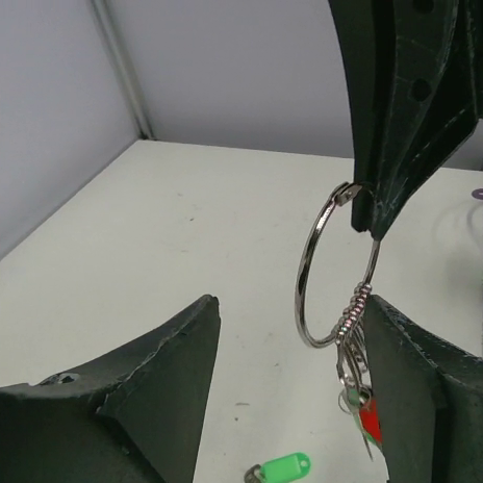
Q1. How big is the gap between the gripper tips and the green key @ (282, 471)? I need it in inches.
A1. 11.3

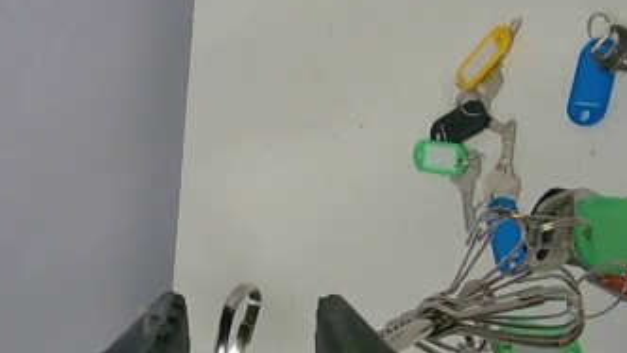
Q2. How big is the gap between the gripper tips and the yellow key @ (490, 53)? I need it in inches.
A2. 14.5

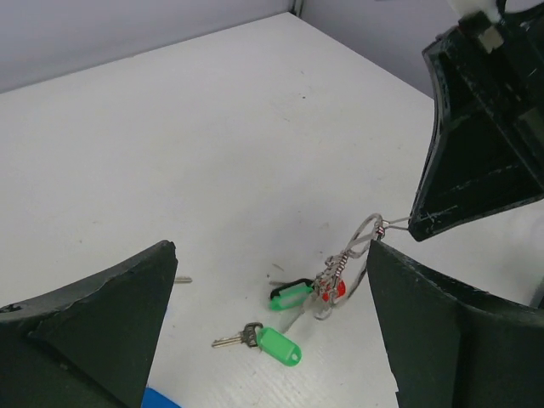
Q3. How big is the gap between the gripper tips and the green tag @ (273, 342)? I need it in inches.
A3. 8.2

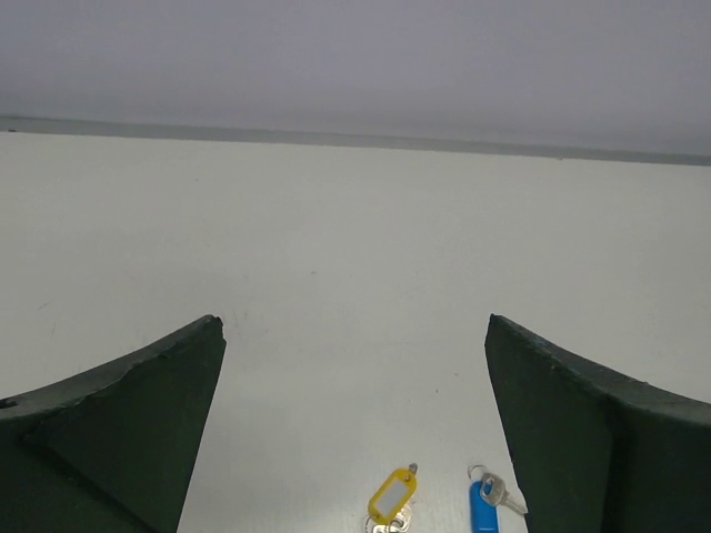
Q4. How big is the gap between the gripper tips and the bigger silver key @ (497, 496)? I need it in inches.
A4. 12.2

